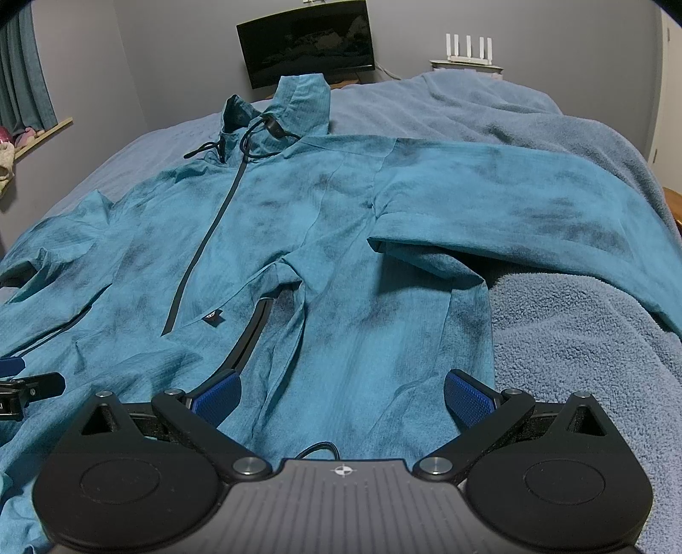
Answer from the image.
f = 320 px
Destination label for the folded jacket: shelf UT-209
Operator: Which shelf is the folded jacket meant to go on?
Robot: The folded jacket should go on shelf UT-209.
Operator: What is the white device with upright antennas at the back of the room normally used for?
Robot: Providing wireless internet
Operator: How much more distant from the viewpoint is the dark monitor at (307, 46) than the spot at (169, 214), in mm? Return JSON.
Robot: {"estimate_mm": 987}
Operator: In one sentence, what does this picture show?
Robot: A robot gripper is positioned in front of a blue-teal jacket laid out on a bed in a grey-walled room.
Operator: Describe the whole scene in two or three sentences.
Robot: A blue-teal jacket with a dark zipper and a drawstring collar is spread out on a bed covered with a fuzzy grey-blue blanket. Behind the bed are a dark screen and a white device with upright antennas against a grey wall, and a curtain hangs at the left. A black gripper with two blue-padded fingers is in the foreground.
